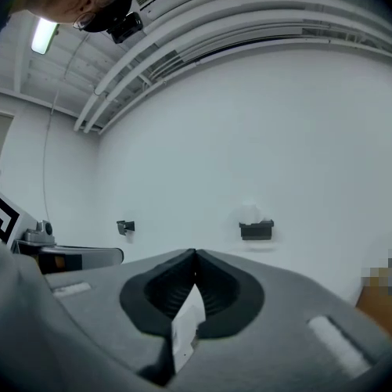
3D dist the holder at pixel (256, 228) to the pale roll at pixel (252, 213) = 9 cm
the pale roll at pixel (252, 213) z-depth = 63 cm
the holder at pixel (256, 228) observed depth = 59 cm
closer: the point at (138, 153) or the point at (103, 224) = the point at (138, 153)
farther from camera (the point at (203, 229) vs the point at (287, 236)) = the point at (203, 229)
